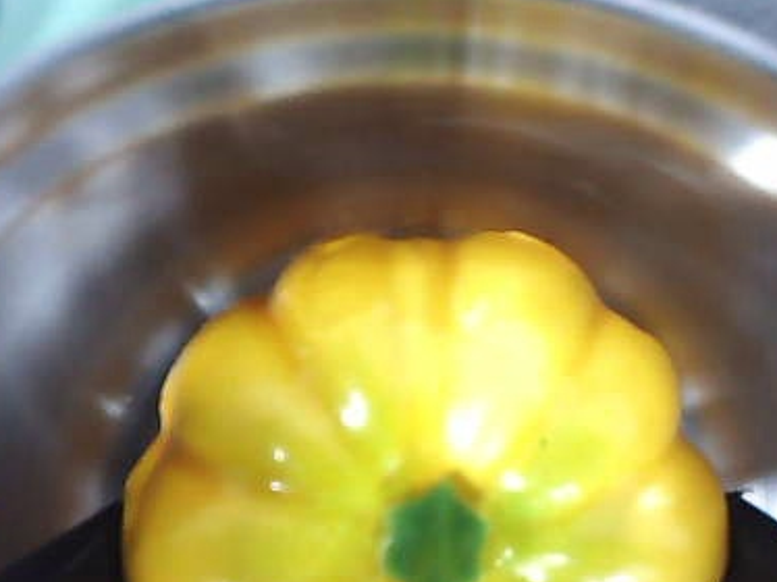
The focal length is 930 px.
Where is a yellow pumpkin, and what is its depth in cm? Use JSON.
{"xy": [426, 499], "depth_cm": 9.8}
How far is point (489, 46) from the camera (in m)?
0.114
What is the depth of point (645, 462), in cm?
10.2
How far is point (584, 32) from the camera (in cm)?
11.2
